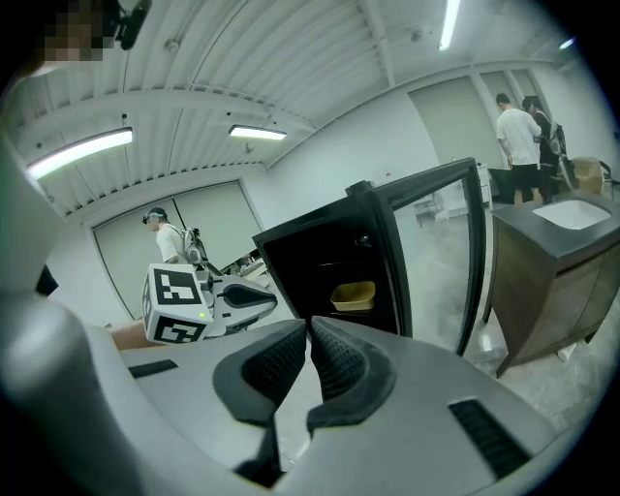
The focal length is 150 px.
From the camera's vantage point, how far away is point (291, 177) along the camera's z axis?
3.944m

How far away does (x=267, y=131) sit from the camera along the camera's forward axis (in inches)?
83.37

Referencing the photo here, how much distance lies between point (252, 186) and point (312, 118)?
2364 mm

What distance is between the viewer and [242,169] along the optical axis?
3.638 meters

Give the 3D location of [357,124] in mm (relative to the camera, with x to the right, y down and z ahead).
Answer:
(1064, -2655, 2595)

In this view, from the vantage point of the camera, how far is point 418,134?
2.078 meters

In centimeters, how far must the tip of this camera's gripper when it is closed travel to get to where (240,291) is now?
16.4

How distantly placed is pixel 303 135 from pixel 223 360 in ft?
13.853

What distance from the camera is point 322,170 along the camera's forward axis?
3438 mm

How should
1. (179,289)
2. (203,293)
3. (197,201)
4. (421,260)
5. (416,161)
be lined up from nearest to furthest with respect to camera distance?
(179,289) → (203,293) → (421,260) → (416,161) → (197,201)

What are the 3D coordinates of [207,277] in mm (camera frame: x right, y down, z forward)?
(-142, 45, 179)

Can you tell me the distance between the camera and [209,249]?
3.009 meters

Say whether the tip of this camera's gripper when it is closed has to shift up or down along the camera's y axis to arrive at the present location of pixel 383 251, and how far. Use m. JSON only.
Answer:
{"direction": "up", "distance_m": 0.044}

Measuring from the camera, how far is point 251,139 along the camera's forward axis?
2.726 metres

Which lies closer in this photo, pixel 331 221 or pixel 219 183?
pixel 331 221

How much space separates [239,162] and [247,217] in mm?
1568

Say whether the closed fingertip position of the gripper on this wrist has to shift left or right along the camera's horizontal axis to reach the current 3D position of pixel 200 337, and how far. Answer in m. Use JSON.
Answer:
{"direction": "left", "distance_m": 0.117}

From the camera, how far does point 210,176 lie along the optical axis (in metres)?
2.984

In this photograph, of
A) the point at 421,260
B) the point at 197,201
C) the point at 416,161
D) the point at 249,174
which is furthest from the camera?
the point at 249,174

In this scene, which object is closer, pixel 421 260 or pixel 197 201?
pixel 421 260

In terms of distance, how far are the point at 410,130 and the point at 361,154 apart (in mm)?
1148

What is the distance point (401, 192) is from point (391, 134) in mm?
3458

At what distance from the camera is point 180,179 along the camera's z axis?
2442mm

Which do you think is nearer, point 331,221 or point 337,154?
point 331,221

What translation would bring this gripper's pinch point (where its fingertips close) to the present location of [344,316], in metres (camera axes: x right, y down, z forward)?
(0.137, 0.212, 0.402)

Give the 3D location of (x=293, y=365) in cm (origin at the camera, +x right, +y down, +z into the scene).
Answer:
(-1.1, 7.9, 8.0)

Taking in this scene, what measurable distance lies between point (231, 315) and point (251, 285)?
6.9 centimetres
